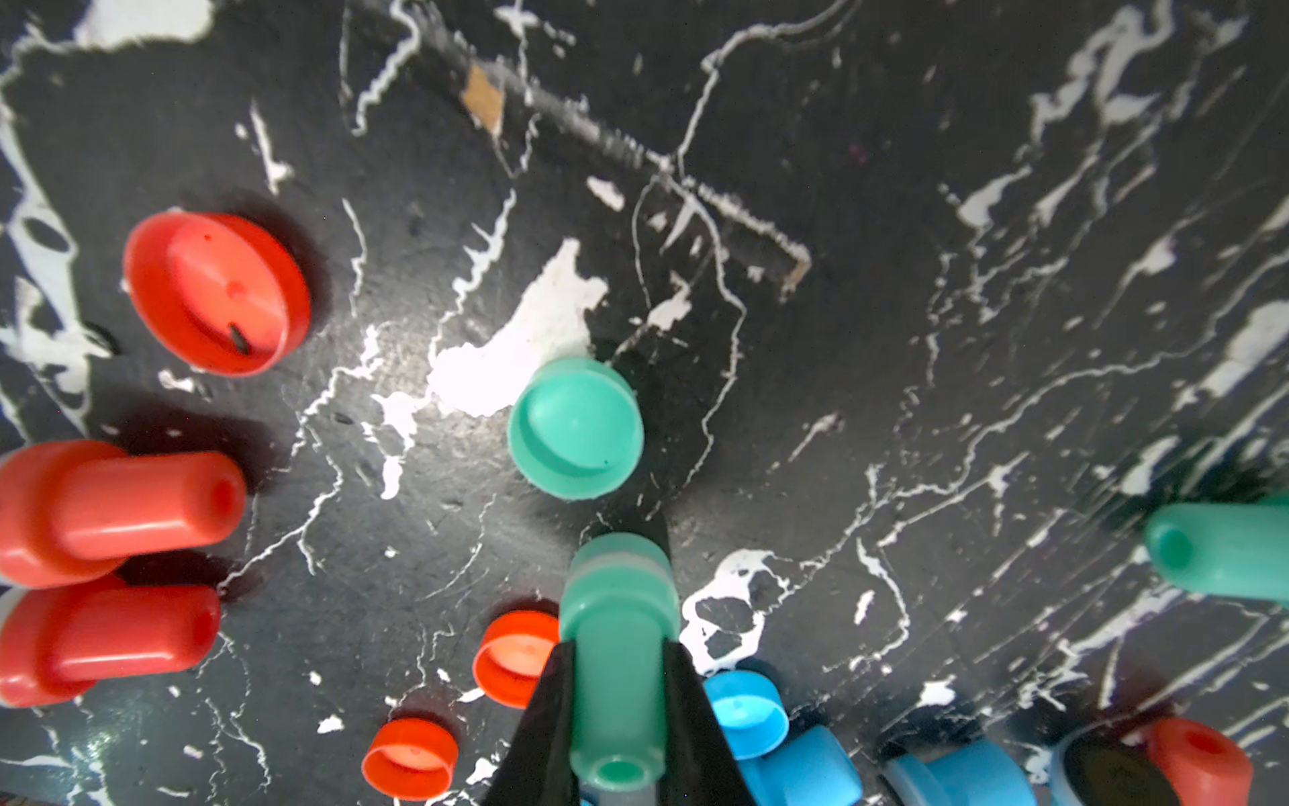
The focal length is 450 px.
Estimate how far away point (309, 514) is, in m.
0.104
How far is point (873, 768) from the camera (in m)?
0.146
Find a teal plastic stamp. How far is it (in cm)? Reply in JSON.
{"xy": [619, 592], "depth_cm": 9.0}
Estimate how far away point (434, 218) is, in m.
0.079
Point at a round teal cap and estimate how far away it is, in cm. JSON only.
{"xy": [575, 428], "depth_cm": 9.2}
